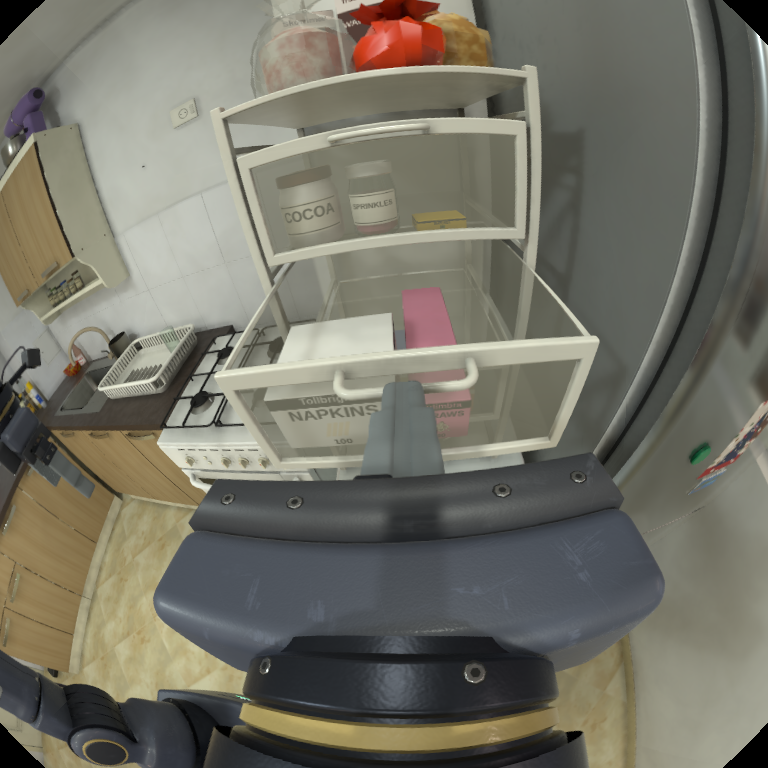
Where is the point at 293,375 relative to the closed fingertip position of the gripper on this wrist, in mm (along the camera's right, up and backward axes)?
(-69, 13, -29)

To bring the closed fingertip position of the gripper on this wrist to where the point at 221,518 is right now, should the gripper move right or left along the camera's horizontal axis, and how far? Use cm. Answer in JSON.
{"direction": "left", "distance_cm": 5.2}

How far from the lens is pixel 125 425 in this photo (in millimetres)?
929

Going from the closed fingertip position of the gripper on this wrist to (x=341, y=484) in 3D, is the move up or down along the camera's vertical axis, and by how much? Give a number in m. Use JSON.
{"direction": "down", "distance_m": 0.018}

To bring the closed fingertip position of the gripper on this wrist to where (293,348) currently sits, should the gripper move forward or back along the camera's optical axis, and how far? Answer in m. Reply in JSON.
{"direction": "forward", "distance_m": 0.125}

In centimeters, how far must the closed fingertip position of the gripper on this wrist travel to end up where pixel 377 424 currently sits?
4.3

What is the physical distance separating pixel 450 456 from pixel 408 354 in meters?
0.117

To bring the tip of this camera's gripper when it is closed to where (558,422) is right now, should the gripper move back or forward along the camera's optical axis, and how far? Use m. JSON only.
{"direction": "forward", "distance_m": 0.062}

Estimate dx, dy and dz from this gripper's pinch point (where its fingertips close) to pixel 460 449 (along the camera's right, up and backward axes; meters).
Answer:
(0.055, -0.049, -0.091)

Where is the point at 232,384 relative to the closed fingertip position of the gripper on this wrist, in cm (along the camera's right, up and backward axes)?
(-11.7, 0.7, -3.5)

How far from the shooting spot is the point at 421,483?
7.3 centimetres

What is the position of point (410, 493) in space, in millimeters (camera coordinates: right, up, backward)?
(6, -26, -70)

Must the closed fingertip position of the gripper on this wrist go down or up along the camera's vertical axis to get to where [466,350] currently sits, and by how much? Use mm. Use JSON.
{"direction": "up", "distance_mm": 27}

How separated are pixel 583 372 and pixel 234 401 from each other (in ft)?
0.833

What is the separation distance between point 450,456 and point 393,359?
118 millimetres

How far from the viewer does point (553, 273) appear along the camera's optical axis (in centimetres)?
38.9

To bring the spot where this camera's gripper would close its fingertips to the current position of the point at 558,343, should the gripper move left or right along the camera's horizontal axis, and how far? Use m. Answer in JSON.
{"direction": "right", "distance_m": 0.099}

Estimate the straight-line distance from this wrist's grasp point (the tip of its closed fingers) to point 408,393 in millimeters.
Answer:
19

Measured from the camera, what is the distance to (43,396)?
1.208m

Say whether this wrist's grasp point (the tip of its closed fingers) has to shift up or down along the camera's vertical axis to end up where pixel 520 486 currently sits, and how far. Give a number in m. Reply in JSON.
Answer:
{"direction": "down", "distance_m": 0.017}
